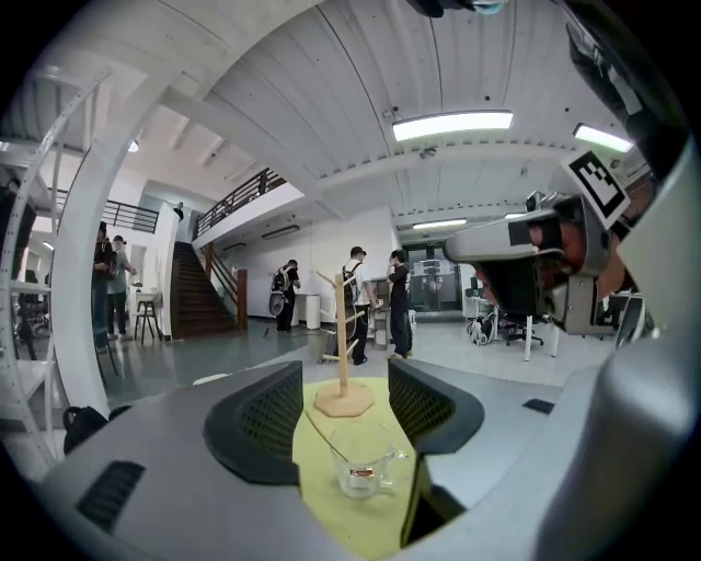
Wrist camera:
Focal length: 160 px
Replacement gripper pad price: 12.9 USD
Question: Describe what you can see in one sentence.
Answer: A gripper's dark jaws frame a clear glass mug and a wooden peg stand on a yellow-green mat, with several people standing in a large white room with a staircase behind.

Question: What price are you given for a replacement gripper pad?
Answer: The replacement gripper pad is priced at 12.9 USD.

Question: How far is the spot at (x=227, y=311) located from the stairs near (x=205, y=294)? No need to be exact.
Answer: 0.7 m.

Question: Estimate depth: the stairs near (x=205, y=294). No need to be exact.
Answer: 3.3 m.

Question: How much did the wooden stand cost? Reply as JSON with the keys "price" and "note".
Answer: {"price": null, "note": "I can't tell what it cost from a photo."}

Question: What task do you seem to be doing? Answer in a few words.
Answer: Probably hanging a cup on a rack

